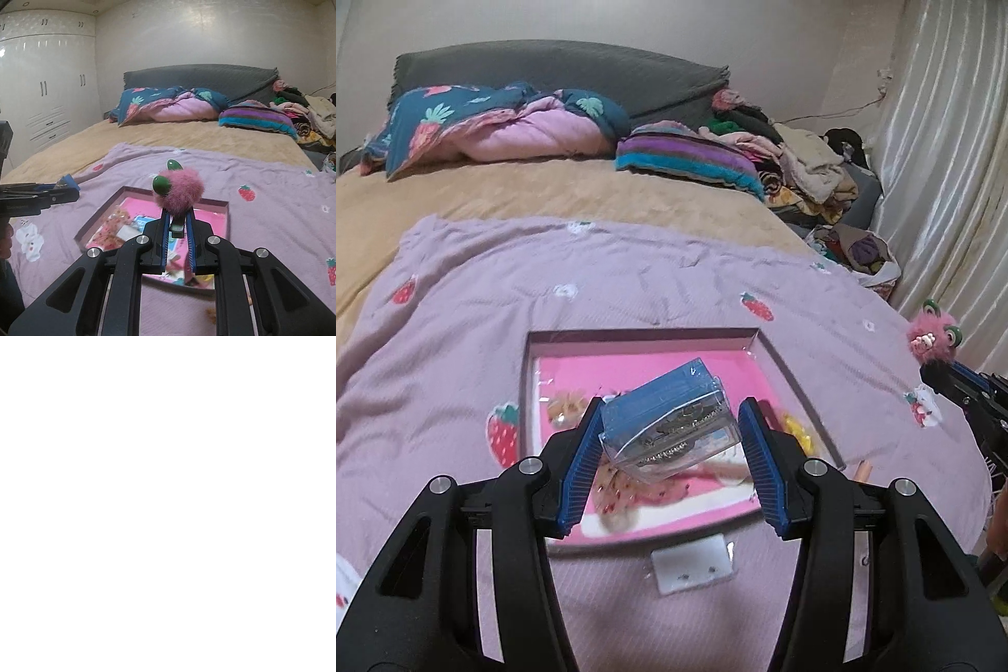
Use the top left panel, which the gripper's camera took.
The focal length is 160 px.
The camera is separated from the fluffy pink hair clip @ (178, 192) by 11.0 centimetres.
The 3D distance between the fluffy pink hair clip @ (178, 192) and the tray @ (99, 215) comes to 33.3 centimetres.
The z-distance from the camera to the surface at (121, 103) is 137.9 centimetres.
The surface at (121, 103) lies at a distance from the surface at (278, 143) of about 134.9 centimetres.
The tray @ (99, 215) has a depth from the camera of 36.7 centimetres.
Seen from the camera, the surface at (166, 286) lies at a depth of 21.6 centimetres.
